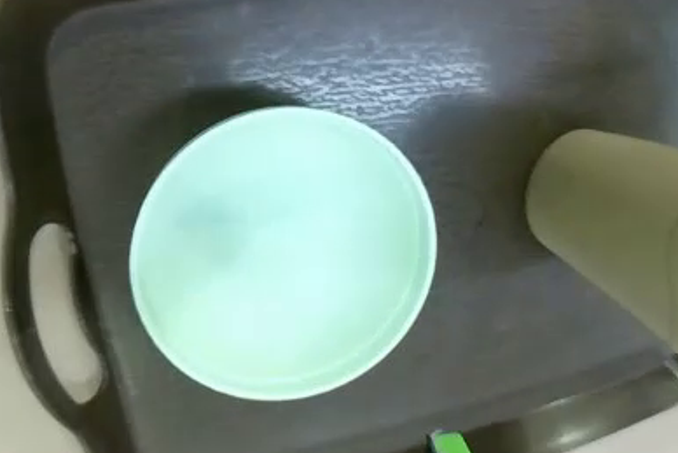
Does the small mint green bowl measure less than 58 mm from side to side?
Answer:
No
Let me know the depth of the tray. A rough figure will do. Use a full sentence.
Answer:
The tray has a depth from the camera of 274 mm.
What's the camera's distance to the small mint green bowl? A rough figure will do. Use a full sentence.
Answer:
From where the picture was taken, the small mint green bowl is about 278 mm away.
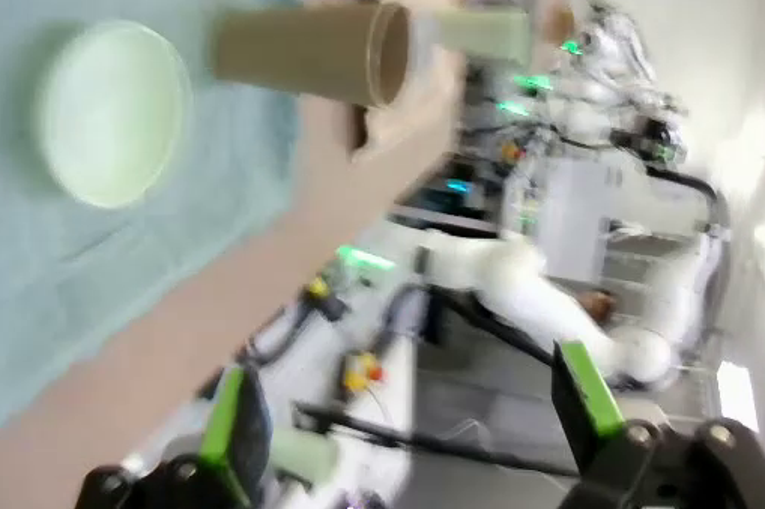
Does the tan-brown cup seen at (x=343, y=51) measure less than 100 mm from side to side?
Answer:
Yes
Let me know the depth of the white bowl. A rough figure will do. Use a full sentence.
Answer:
The white bowl has a depth from the camera of 333 mm.
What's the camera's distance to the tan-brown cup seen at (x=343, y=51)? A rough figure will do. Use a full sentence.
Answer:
From where the picture was taken, the tan-brown cup seen at (x=343, y=51) is about 382 mm away.
